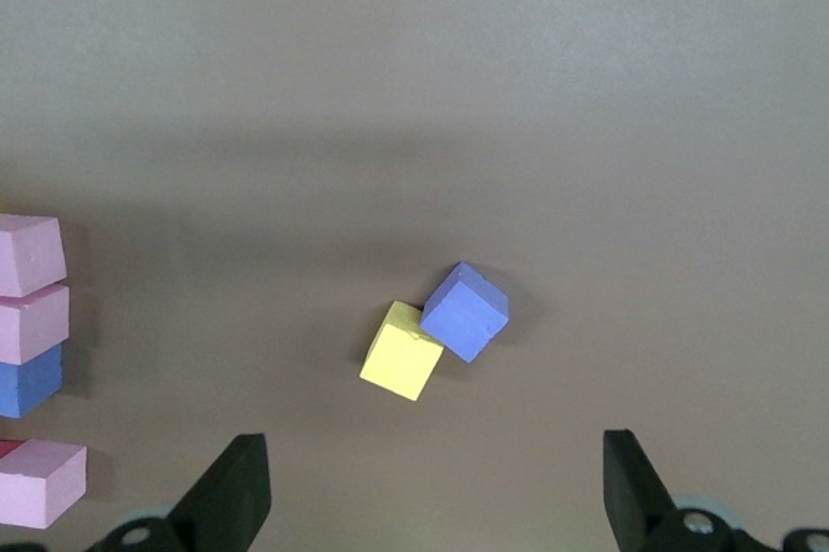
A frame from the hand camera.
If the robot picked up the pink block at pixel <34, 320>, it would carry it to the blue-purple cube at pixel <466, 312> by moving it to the right in the frame.
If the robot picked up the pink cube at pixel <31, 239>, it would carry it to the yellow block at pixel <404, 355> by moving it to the right in the frame.
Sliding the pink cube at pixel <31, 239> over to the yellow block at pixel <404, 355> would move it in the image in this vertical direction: down.
